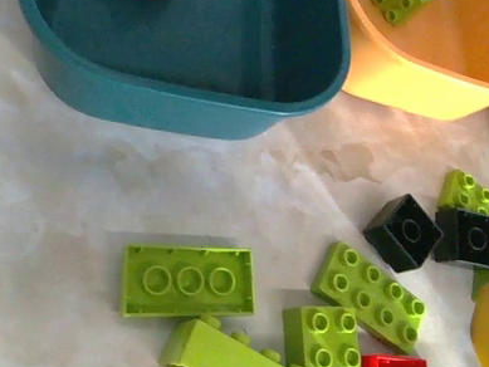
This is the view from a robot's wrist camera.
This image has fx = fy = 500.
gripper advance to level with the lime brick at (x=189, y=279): 109 millimeters.
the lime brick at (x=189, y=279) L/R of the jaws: Left.
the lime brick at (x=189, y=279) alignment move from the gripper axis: Left: 18 millimeters / down: 96 millimeters.
